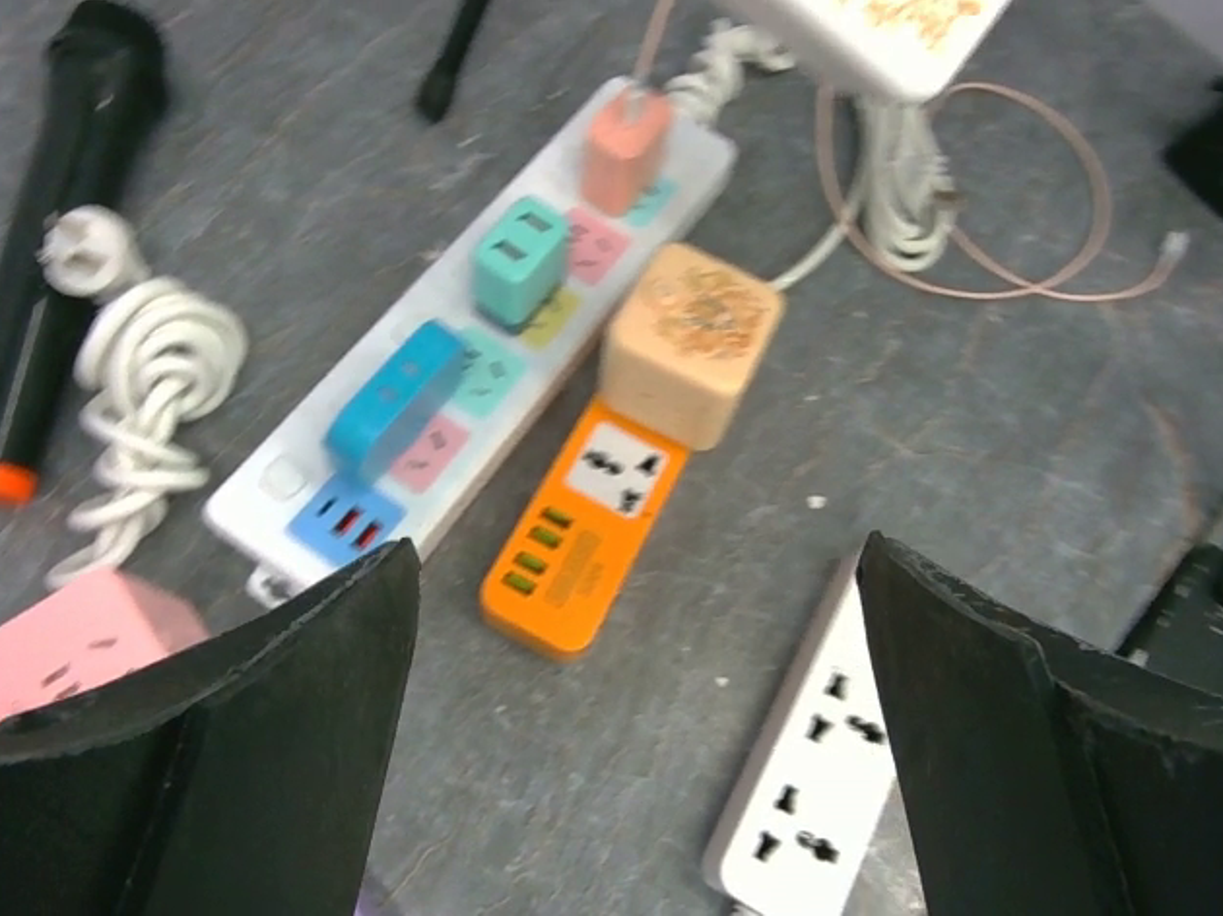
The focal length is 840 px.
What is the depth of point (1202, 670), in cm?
40.4
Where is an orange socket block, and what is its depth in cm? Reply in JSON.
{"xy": [573, 548], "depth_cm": 34.6}
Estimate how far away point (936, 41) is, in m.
0.17
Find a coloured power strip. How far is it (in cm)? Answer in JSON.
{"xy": [292, 513], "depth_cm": 33.3}
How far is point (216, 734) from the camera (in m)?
0.08
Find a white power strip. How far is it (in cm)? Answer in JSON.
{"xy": [812, 788], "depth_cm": 32.8}
